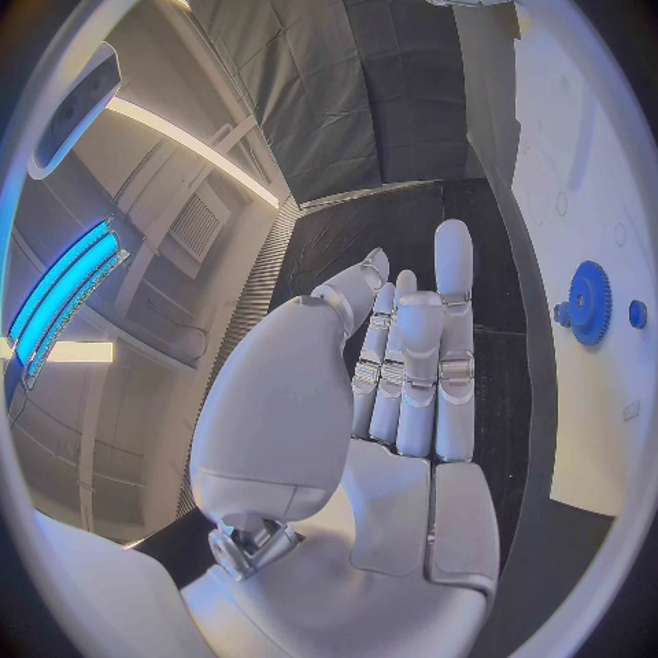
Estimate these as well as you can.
Query: From the camera, how far is point column 250, row 228?
A) 16.3 feet
B) 5.8 feet
C) 27.2 feet
D) 9.7 feet
Result: B
Query: From the camera's point of view, which is nearer: point column 189, row 263 or point column 302, row 276?
A) point column 302, row 276
B) point column 189, row 263
Result: A
Query: In terms of depth, which comes first from the camera: point column 226, row 193 or point column 328, row 258?
A) point column 328, row 258
B) point column 226, row 193
Result: A
